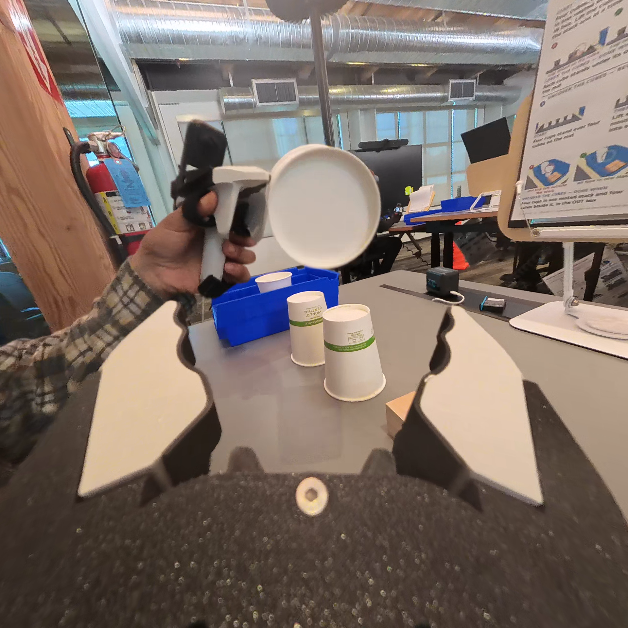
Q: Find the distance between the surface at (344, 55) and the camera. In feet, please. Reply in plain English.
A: Relative to the camera, the surface at (344, 55) sits at a depth of 10.4 feet.
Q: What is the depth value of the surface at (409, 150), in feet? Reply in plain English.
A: From the viewpoint of this photo, the surface at (409, 150) is 14.7 feet away.
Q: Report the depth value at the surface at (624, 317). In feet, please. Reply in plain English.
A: The camera's distance to the surface at (624, 317) comes out to 1.4 feet.
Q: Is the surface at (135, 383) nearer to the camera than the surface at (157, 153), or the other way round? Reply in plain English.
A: For the surface at (157, 153) versus the surface at (135, 383), closer to the camera is the surface at (135, 383).
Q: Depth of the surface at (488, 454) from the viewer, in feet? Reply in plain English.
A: In camera coordinates, the surface at (488, 454) has a depth of 0.2 feet.
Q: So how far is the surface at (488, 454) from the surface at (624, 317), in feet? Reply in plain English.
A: The actual distance between the surface at (488, 454) and the surface at (624, 317) is close to 1.9 feet.
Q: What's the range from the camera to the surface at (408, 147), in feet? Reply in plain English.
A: The surface at (408, 147) lies at roughly 14.6 feet from the camera.
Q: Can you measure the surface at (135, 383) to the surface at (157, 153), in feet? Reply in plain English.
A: The segment joining the surface at (135, 383) and the surface at (157, 153) has a length of 17.2 feet.
